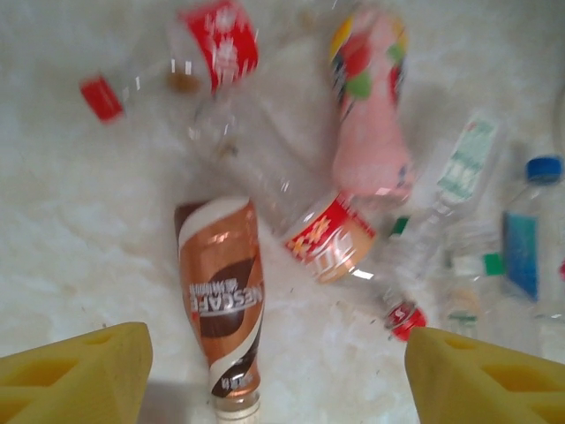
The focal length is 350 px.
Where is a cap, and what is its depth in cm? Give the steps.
Pixel: (544, 170)
Endpoints: (544, 156), (544, 184)
Size in the image = 184 − 156 = 28 px
Real size ≈ 2.8 cm
Depth = focal length × real size ÷ size in the image = 350 × 2.8 ÷ 28 = 35.0 cm
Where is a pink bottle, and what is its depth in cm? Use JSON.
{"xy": [373, 171], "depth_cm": 26.1}
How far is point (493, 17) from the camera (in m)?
0.41
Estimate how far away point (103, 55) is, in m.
0.28
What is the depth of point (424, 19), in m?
0.39
